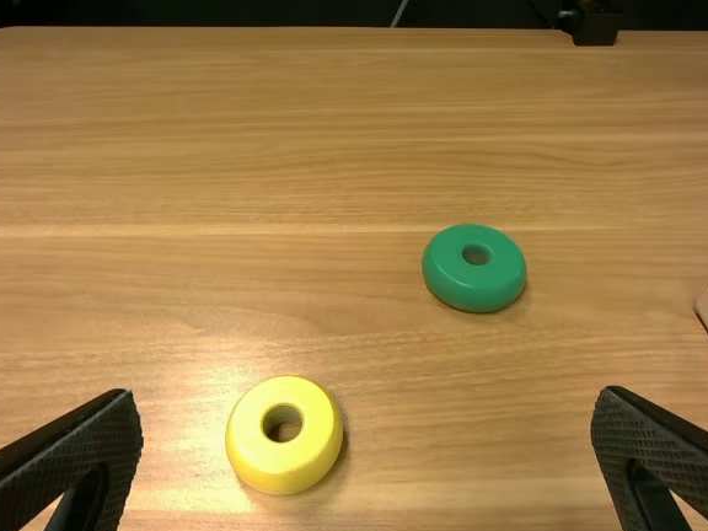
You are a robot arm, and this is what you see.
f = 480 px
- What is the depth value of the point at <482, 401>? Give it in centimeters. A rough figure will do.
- 23 cm
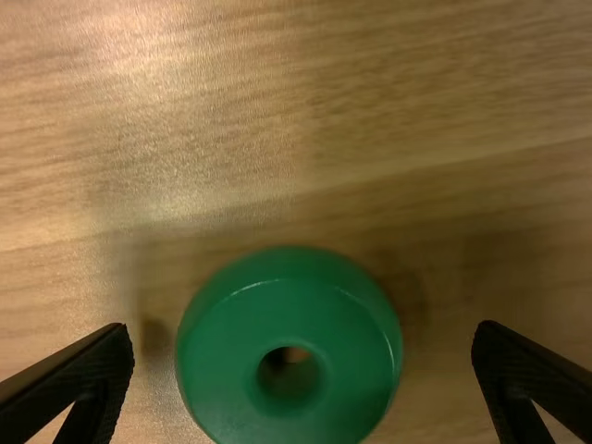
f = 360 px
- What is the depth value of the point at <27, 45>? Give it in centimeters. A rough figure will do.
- 9 cm
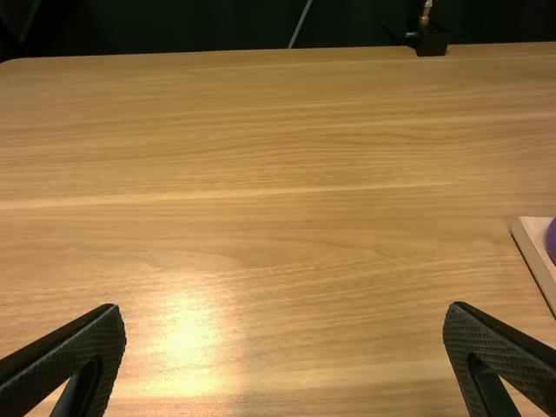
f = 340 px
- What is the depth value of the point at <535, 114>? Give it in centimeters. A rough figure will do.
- 41 cm
